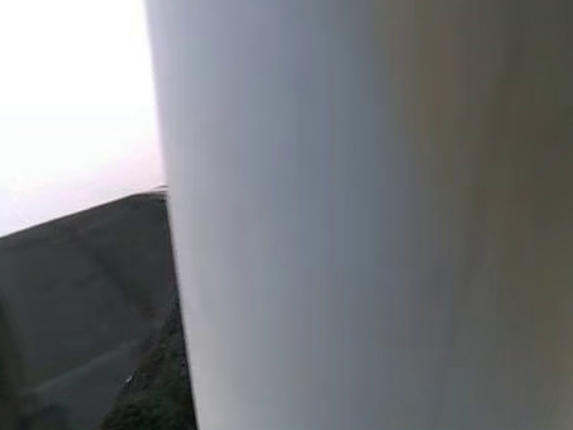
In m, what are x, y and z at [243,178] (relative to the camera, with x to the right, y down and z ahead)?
(-0.004, -0.004, 0.053)

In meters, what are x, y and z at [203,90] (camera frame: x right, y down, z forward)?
(-0.009, -0.013, 0.054)

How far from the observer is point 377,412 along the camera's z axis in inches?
2.19

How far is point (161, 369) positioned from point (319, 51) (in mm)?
49

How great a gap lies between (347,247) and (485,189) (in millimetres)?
14

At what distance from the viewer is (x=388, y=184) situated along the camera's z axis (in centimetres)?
4.7

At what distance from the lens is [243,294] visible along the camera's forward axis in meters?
0.06

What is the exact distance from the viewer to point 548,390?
0.178 ft

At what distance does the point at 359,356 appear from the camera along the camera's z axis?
0.175 feet

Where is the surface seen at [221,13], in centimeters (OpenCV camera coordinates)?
(-0.6, -2.0, 5.0)

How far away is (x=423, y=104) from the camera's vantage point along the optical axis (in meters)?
0.04

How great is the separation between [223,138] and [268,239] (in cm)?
1.2

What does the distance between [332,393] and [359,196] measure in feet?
0.08

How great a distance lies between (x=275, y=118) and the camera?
0.05m

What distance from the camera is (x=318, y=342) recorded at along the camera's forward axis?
54 mm

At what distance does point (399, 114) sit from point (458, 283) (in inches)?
0.70

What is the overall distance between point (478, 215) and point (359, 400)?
0.080 ft

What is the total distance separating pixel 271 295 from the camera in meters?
0.06
